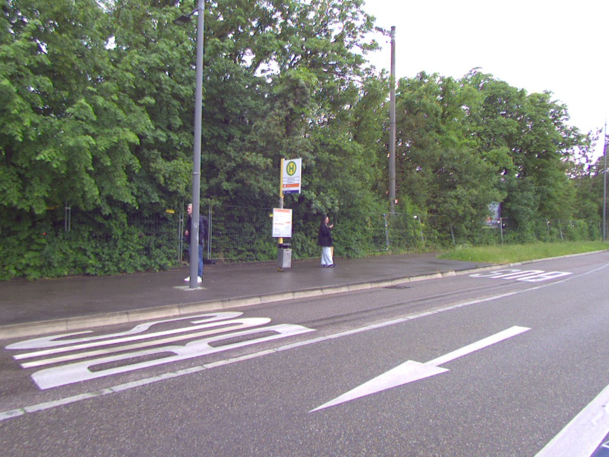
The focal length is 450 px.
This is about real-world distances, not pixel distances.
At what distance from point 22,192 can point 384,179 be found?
2307 cm

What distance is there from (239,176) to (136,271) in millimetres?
4561

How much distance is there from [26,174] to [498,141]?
108 feet

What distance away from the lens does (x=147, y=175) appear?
42.7ft

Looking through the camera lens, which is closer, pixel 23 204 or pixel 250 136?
pixel 23 204

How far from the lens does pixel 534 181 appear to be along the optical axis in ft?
115

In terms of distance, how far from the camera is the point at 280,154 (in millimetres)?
15908

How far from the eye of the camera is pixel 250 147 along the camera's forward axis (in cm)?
1655

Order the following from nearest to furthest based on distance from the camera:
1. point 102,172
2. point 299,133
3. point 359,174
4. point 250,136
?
point 102,172
point 250,136
point 299,133
point 359,174

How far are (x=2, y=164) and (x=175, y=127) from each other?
6.27 m

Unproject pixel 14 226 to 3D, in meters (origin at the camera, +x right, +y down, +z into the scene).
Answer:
(-7.10, -0.03, 10.24)

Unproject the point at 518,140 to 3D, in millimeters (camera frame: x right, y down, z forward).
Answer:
(16348, -6515, 36215)

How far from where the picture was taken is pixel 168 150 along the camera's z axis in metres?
13.9

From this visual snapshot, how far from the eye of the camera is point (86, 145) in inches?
388

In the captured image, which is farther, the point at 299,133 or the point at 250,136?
the point at 299,133

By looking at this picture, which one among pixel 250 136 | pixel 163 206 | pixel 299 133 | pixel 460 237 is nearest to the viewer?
pixel 163 206

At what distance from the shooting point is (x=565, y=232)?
4283 centimetres

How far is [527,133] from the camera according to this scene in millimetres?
35853

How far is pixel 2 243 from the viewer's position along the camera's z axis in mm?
10184

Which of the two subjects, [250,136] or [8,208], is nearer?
[8,208]

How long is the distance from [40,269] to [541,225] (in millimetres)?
36162

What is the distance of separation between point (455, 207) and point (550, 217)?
735 inches

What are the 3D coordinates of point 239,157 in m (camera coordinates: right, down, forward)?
(-2.20, -2.29, 14.77)
